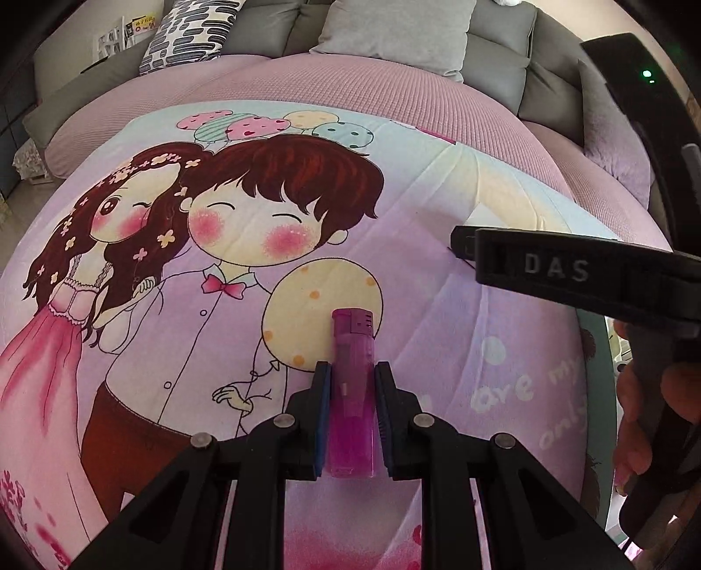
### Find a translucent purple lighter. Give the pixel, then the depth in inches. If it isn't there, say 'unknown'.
(352, 386), 4.4in

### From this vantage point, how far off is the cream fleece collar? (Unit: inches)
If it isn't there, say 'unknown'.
unknown

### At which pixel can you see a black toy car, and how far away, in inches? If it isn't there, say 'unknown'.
unknown

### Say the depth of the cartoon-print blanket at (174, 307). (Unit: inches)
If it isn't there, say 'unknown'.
5.0in

